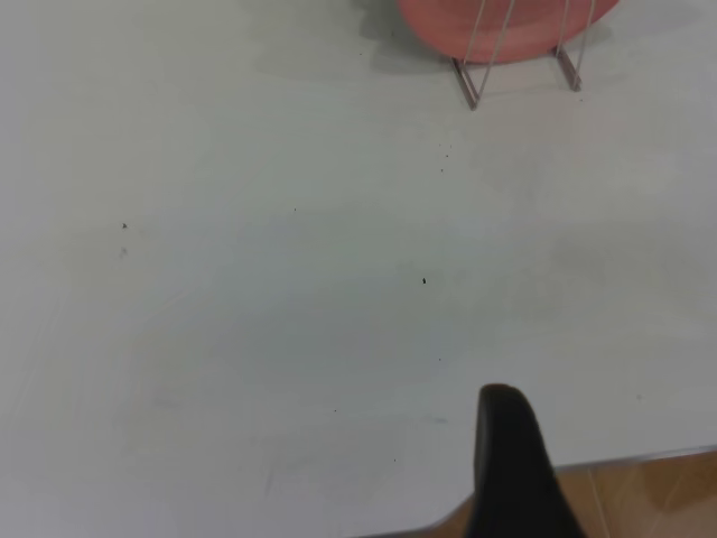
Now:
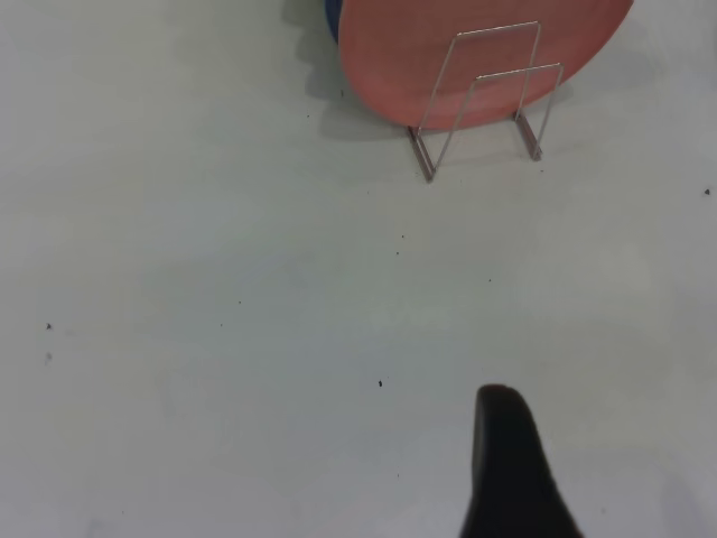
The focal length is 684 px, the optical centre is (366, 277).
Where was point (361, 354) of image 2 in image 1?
[406, 257]
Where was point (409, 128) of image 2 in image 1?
[455, 61]
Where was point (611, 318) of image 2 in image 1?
[647, 230]
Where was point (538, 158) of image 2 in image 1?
[577, 89]
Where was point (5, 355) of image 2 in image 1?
[85, 249]
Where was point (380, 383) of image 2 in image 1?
[424, 282]
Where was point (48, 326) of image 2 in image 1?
[124, 226]
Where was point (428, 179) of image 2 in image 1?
[472, 108]
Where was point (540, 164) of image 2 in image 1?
[579, 94]
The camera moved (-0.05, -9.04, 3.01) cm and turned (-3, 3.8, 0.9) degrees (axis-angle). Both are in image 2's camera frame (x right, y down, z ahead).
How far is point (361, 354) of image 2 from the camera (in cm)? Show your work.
Same point in image 1: (406, 257)
Lens distortion: small
With the camera's turn undone = (406, 257) rotated by (3, -3.8, -0.9) degrees = (360, 221)
Parallax in y = 221 - 354 = -133 px
Pixels from centre = 221 - 277 = -56 px
Depth = (focal length × move down - pixels from centre × move ahead) / parallax = (684 × (-9.04) - (-56) × 3.01) / (-133) = (-6183.36 - (-168.56)) / (-133) = -6014.8 / (-133) = 45.2 cm
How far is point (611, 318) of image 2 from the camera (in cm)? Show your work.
Same point in image 1: (647, 230)
Lens distortion: small
With the camera's turn undone = (647, 230) rotated by (3, -3.8, -0.9) degrees = (596, 191)
Parallax in y = 191 - 318 = -127 px
Pixels from centre = 191 - 277 = -86 px
Depth = (focal length × move down - pixels from centre × move ahead) / parallax = (684 × (-9.04) - (-86) × 3.01) / (-127) = (-6183.36 - (-258.86)) / (-127) = -5924.5 / (-127) = 46.6 cm
